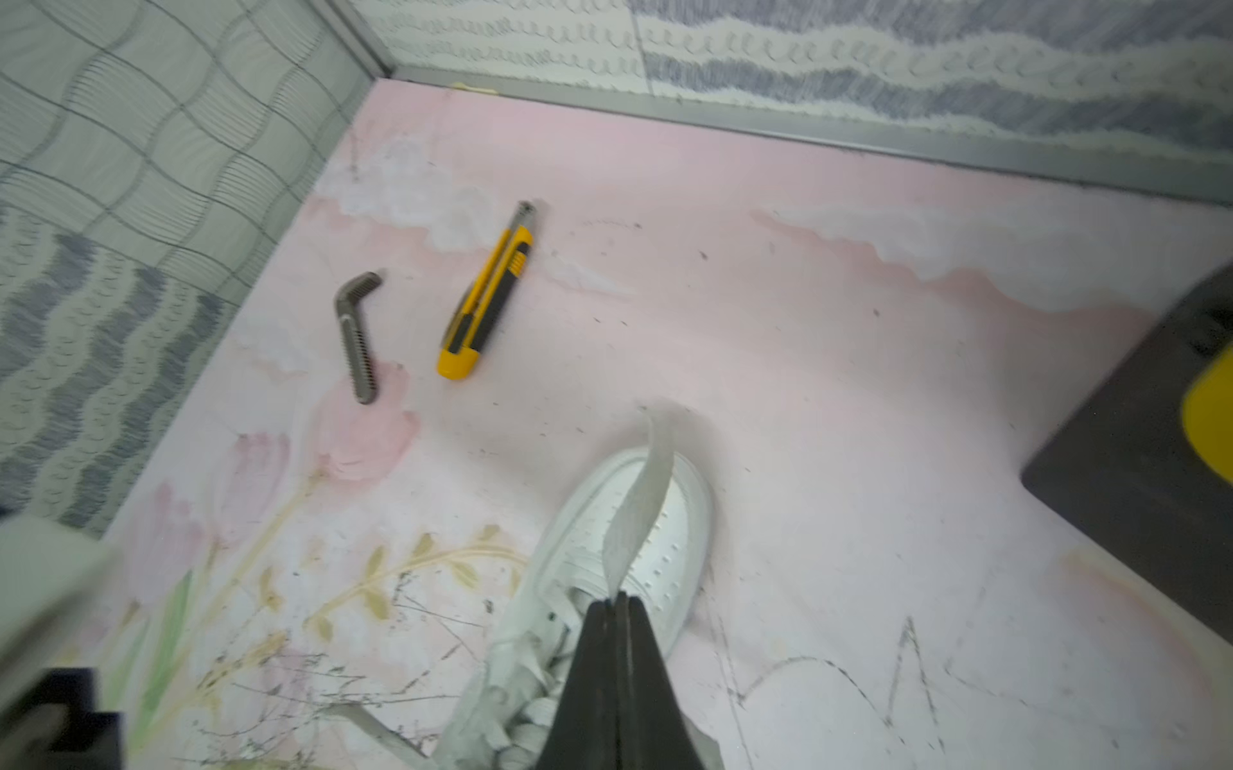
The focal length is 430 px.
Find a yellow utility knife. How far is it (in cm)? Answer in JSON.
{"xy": [477, 314], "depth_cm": 35.4}
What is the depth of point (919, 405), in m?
0.254
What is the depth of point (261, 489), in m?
0.397
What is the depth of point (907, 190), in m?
0.294
